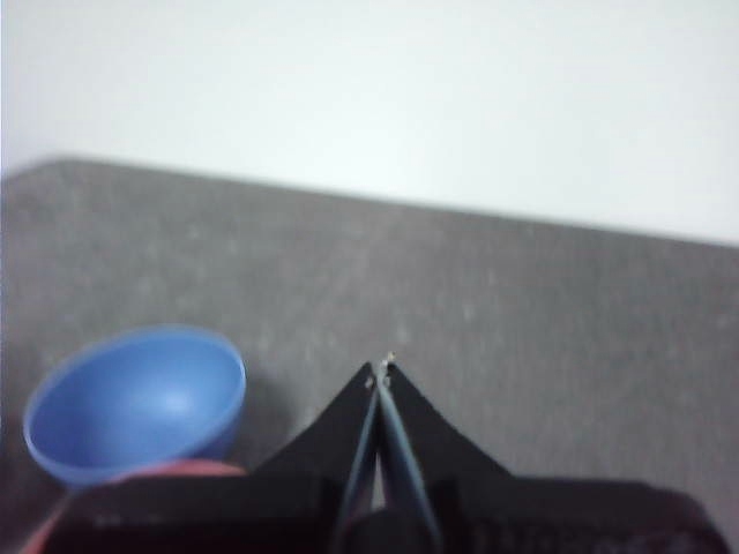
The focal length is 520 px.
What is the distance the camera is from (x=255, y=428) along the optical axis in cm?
44.6

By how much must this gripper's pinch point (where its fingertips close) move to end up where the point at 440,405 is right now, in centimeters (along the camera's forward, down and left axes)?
(33.9, 9.3, -5.6)

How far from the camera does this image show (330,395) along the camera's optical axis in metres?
0.480

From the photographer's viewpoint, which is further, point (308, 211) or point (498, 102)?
point (308, 211)

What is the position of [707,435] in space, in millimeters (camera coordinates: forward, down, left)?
(450, 138, -283)

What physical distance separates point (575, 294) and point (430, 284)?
0.173 meters

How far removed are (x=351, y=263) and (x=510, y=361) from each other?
0.807 ft

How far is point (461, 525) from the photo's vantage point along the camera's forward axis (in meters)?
0.057

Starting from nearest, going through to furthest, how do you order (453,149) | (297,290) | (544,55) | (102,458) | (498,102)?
(102,458) → (297,290) → (544,55) → (498,102) → (453,149)

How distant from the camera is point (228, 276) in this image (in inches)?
25.19

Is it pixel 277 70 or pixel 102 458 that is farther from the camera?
pixel 277 70

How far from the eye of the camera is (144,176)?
0.894m

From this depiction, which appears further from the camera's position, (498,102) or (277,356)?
(498,102)

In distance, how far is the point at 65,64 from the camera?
876 mm

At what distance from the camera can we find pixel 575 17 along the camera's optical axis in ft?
2.147

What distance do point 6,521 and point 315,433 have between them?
0.403 meters

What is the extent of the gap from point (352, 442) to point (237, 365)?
34.2 centimetres

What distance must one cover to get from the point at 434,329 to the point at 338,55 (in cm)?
44.1

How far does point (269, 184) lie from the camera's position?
0.880 meters

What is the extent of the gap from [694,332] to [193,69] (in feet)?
2.581

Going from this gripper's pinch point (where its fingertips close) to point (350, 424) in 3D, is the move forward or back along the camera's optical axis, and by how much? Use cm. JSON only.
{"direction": "back", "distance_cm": 3.8}

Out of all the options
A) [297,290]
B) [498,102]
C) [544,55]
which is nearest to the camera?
[297,290]

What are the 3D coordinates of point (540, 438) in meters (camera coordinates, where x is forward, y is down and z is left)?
(0.444, 0.138, -0.138)

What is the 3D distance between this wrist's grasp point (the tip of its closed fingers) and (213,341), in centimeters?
32.9

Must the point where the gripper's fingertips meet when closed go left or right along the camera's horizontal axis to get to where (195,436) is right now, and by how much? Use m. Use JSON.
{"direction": "left", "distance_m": 0.147}

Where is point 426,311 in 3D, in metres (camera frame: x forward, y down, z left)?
(0.591, 0.041, -0.054)

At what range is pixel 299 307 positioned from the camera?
1.940 ft
